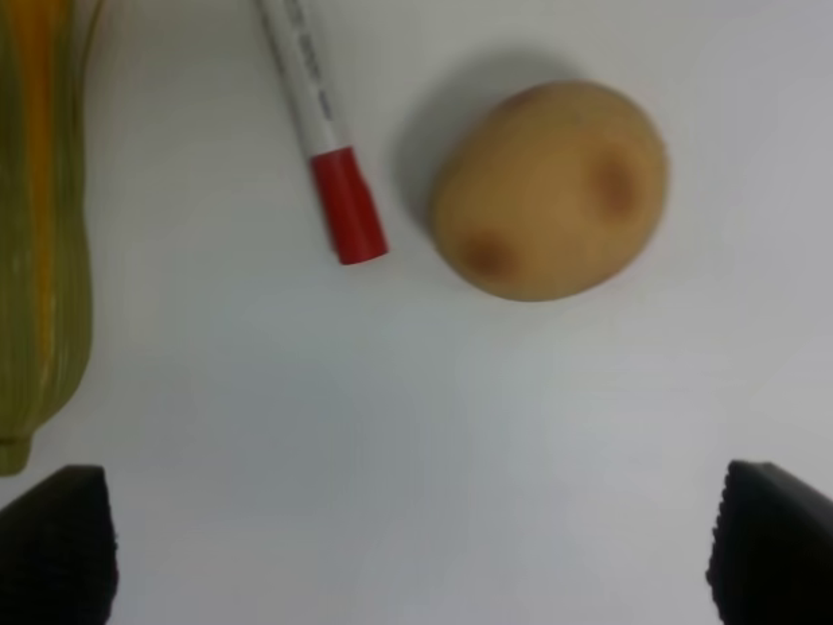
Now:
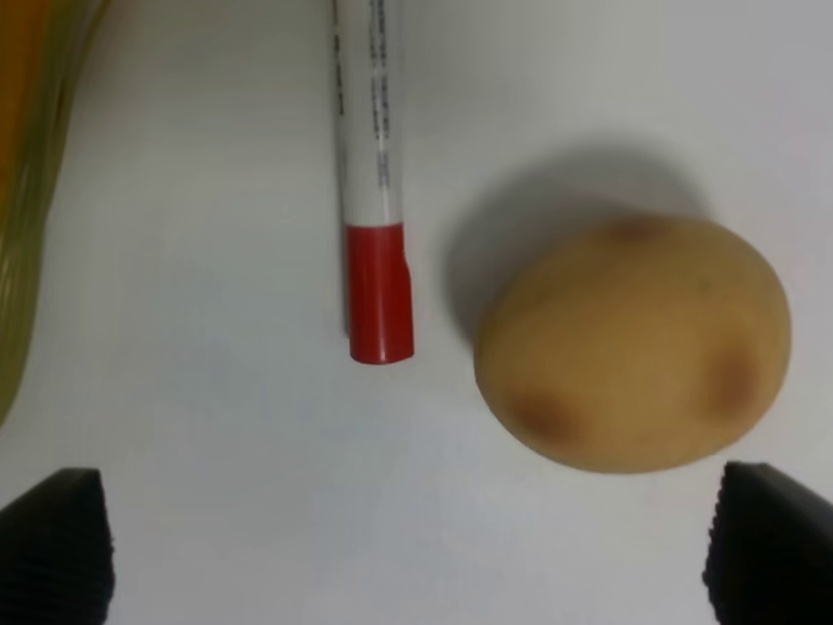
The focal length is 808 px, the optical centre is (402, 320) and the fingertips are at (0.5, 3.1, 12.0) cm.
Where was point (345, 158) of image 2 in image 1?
[294, 104]
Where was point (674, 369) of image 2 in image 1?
[570, 187]
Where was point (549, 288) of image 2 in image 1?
[467, 155]
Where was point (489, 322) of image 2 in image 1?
[432, 199]
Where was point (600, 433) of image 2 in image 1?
[532, 257]
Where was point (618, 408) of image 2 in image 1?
[538, 231]
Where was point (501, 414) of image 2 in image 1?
[460, 267]
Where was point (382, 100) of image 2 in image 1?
[309, 52]
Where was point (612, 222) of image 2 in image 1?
[505, 99]
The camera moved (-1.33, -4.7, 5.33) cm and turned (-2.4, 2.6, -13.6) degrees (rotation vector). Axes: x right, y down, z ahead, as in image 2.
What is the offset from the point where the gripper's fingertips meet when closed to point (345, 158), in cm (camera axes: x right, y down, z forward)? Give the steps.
Match in image 1: (294, 104)
Lens distortion: small
With the camera's turn undone = (294, 104) rotated by (2.4, -2.6, 13.6) degrees = (314, 42)
Disparity in y = 42 - 158 = -116 px
Pixels from centre = 42 - 320 = -278 px
Depth = (focal length * move down - pixels from centre * move ahead) / disparity = (808 * (-4.7) - (-278) * 5.33) / (-116) = (-3797.6 - (-1481.74)) / (-116) = -2315.86 / (-116) = 20.0 cm
Right of the camera = (x - centre x) * depth / focal length = (345 - 402) * 20.0 / 808 = -1.4 cm
Down from the camera = (y - centre y) * depth / focal length = (158 - 320) * 20.0 / 808 = -4.0 cm
Offset = (right, down, depth) - fingertips = (-1.4, -4.0, 20.0) - (0.5, 3.1, 12.0) = (-1.9, -7.1, 8.0) cm
Between the fingers? no
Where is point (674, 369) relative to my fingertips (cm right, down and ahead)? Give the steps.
Match in image 1: (570, 187)
Lens distortion: small
With the camera's turn undone = (570, 187) rotated by (2.4, -2.6, 13.6) degrees = (564, 193)
Disparity in y = 193 - 369 = -176 px
Pixels from centre = 193 - 320 = -127 px
Depth = (focal length * move down - pixels from centre * move ahead) / disparity = (808 * (-4.7) - (-127) * 5.33) / (-176) = (-3797.6 - (-676.91)) / (-176) = -3120.69 / (-176) = 17.7 cm
Right of the camera = (x - centre x) * depth / focal length = (674 - 402) * 17.7 / 808 = 6.0 cm
Down from the camera = (y - centre y) * depth / focal length = (369 - 320) * 17.7 / 808 = 1.1 cm
Offset = (right, down, depth) - fingertips = (6.0, 1.1, 17.7) - (0.5, 3.1, 12.0) = (5.5, -2.0, 5.7) cm
Between the fingers? no
